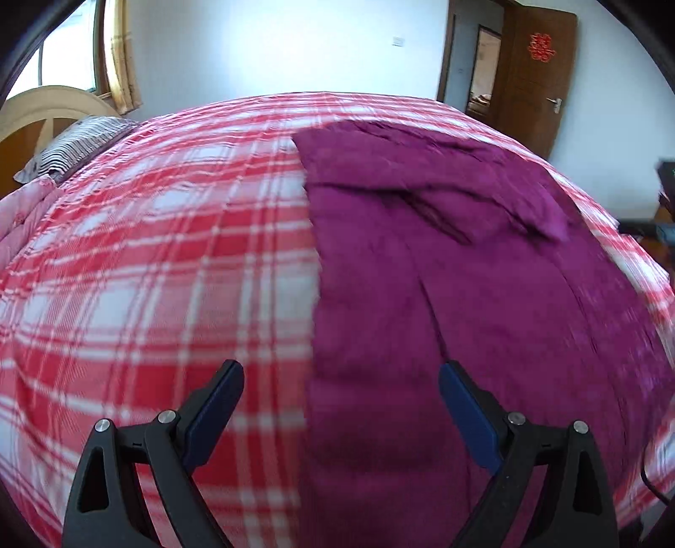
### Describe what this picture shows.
A robot gripper is held over a bed with a red and white plaid cover, on which a purple garment is spread out in a bedroom.

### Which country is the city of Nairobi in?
Kenya

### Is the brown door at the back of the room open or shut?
The brown door is open.

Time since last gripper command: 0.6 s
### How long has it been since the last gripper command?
0.6 seconds

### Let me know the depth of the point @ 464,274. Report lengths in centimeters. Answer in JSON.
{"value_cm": 15.7}

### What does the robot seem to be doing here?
It seems to be folding a piece of clothing.

